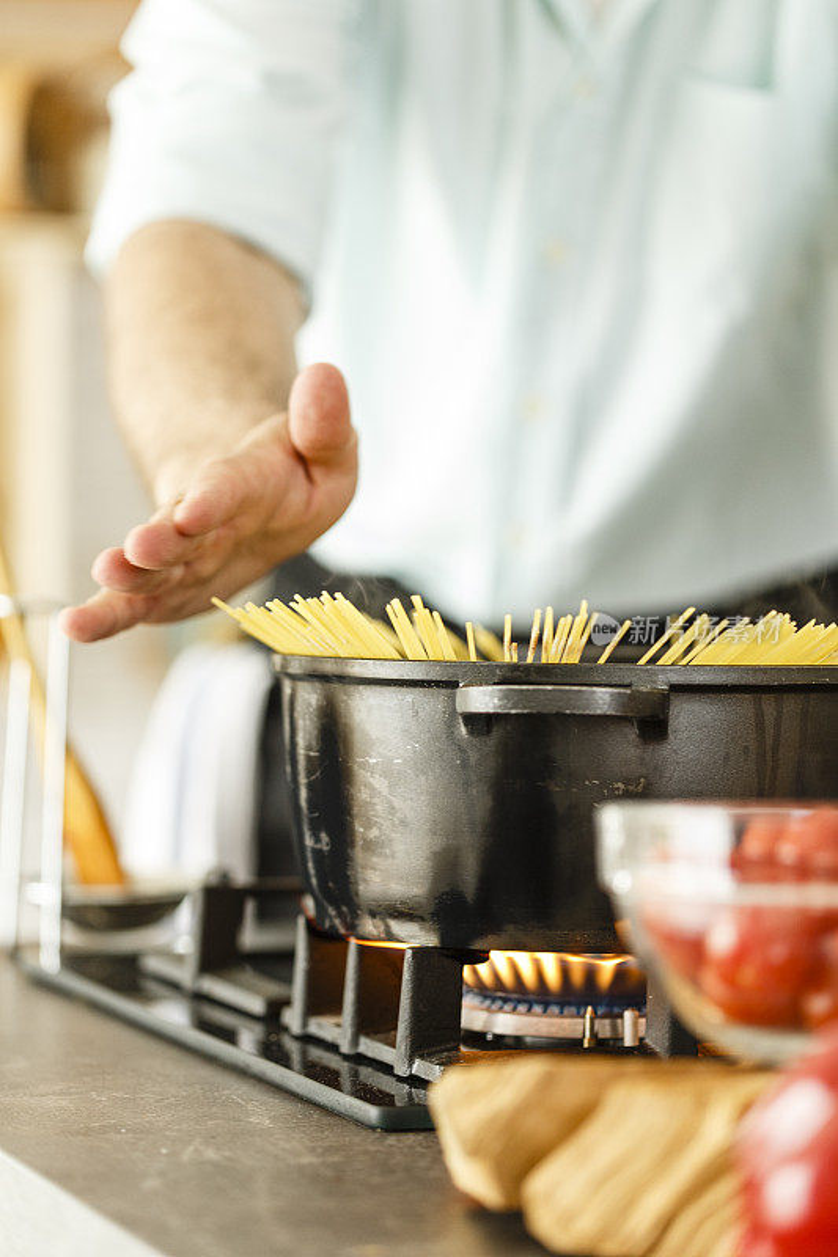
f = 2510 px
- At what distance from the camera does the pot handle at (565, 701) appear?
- Depth: 112.1 cm.
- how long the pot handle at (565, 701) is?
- Best guess, 9.5 cm.
